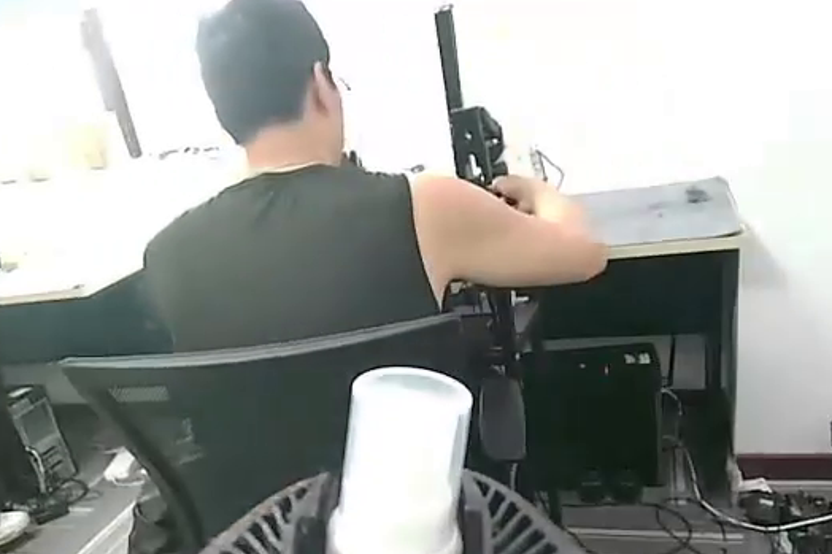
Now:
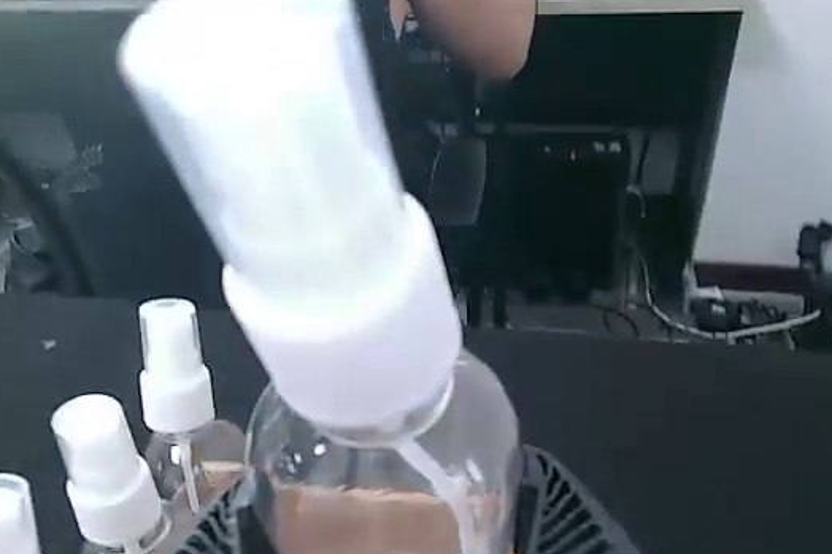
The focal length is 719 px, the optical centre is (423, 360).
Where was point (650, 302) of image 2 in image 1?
[699, 497]
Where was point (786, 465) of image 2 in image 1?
out of view
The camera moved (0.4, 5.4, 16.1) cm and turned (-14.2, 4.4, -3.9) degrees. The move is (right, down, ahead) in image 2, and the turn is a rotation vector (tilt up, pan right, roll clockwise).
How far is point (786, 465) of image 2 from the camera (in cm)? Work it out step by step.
In image 1: out of view, so can't triangulate
Depth ≈ 33.1 cm
